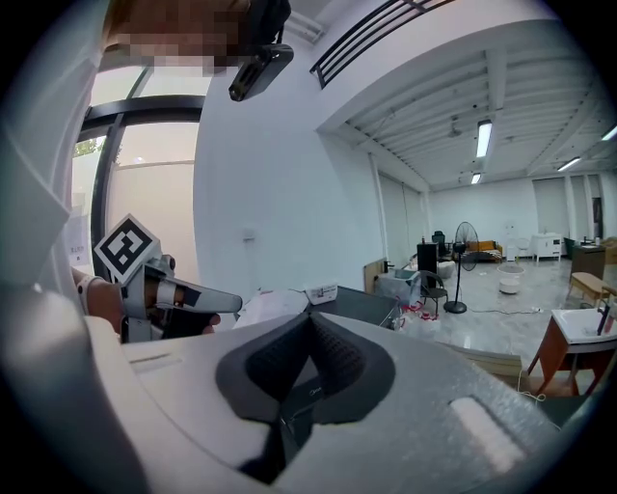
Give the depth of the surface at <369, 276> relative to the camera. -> Relative to the camera, the surface at <369, 276> sits at a depth of 1.810m.
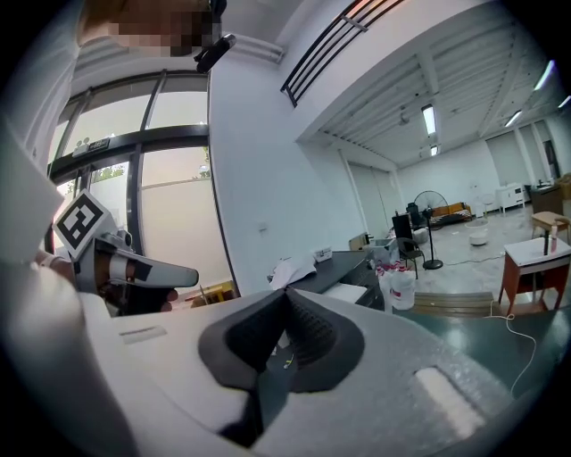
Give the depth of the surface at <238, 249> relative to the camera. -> Relative to the camera, the surface at <238, 249> sits at a depth of 1.225m.
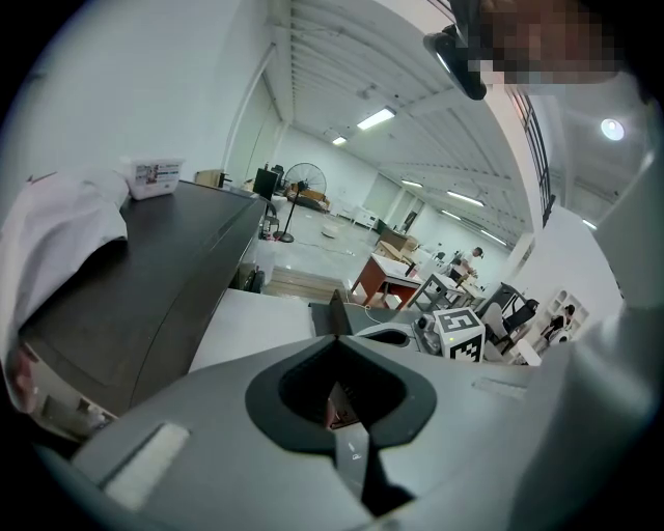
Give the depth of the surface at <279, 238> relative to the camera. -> Relative to the camera, the surface at <279, 238> sits at a depth of 2.708m.
